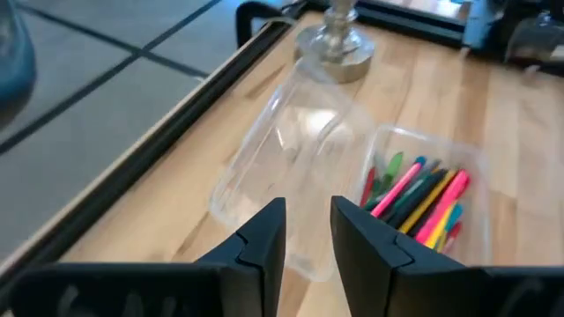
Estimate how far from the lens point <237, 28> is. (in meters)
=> 0.55 meters.
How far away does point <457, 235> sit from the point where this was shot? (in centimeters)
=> 30 centimeters.
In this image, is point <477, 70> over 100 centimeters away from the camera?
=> No.
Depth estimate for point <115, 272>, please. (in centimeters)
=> 4 centimeters.
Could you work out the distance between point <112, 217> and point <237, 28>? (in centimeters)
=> 41 centimeters.
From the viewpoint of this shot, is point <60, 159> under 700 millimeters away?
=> No.
